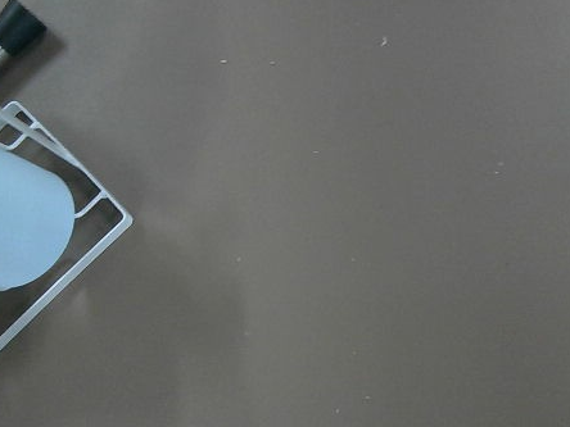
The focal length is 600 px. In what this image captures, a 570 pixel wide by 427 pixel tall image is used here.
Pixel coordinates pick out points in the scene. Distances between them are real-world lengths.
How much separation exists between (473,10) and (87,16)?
0.292 m

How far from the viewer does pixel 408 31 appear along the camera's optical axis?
1.448 ft

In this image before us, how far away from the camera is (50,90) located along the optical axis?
46.2 centimetres

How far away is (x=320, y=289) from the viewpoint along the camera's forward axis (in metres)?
0.407

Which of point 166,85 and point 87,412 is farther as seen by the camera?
point 166,85

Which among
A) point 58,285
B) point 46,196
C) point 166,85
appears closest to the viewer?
point 46,196

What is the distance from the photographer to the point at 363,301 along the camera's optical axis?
40.1 cm

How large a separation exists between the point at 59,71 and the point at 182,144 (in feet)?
0.383

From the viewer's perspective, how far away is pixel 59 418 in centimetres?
40.6

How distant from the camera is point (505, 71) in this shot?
0.427 metres

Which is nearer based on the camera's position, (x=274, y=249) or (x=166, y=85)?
(x=274, y=249)

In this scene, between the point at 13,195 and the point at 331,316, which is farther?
the point at 331,316

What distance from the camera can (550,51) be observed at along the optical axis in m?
0.427

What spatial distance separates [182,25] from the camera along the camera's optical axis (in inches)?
18.19

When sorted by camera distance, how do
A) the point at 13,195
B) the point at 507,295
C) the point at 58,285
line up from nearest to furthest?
the point at 13,195 < the point at 507,295 < the point at 58,285

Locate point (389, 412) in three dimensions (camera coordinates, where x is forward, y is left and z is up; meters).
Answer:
(0.384, -0.068, -0.130)

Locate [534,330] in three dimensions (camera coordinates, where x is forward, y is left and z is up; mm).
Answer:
(386, -163, -76)

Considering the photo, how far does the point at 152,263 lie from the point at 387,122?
0.639 ft

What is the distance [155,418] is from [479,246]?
24.7cm

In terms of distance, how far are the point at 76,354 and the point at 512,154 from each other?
333 millimetres

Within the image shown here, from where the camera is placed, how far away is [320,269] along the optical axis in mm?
409

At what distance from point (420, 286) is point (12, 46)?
0.351 metres

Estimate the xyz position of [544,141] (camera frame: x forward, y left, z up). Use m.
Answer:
(0.413, -0.179, 0.050)
